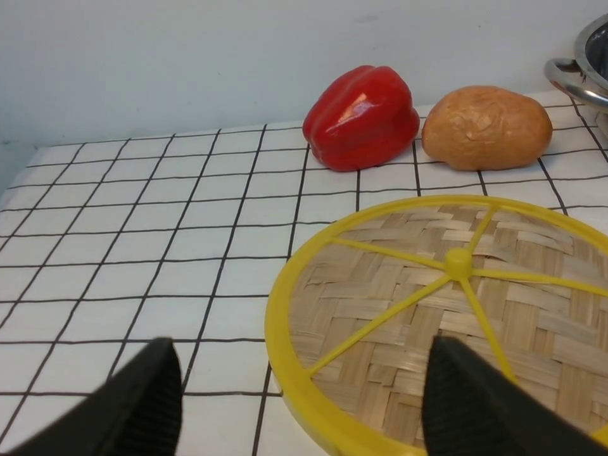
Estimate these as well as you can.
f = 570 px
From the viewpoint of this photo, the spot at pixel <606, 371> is 10.1 in away.
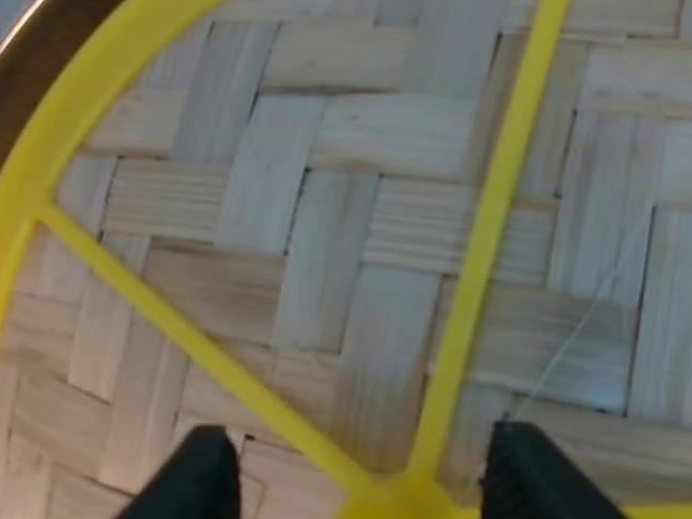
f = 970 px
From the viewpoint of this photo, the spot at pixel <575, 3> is 6.2 in away.
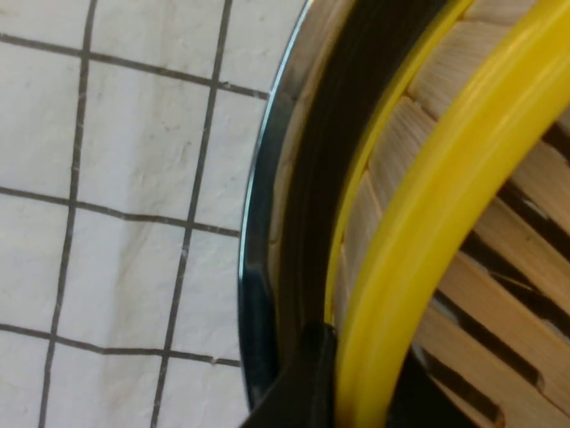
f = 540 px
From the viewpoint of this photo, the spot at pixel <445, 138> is 2.6 in away.
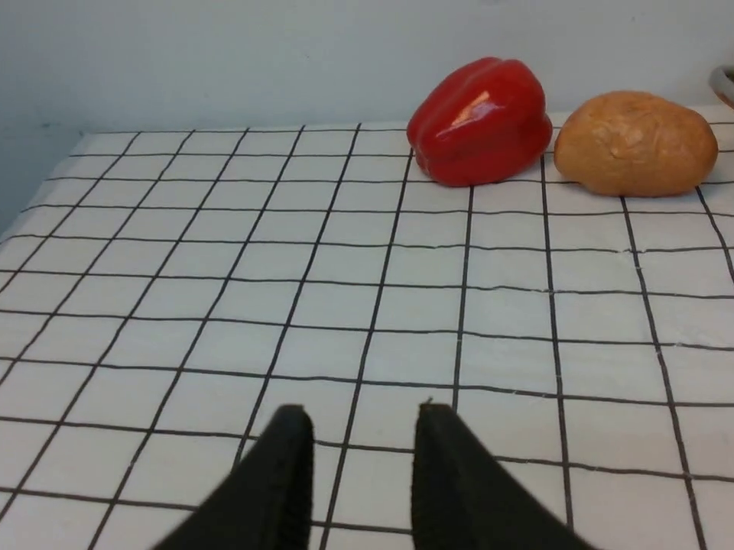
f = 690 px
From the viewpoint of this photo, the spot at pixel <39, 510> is 11.4 in away.
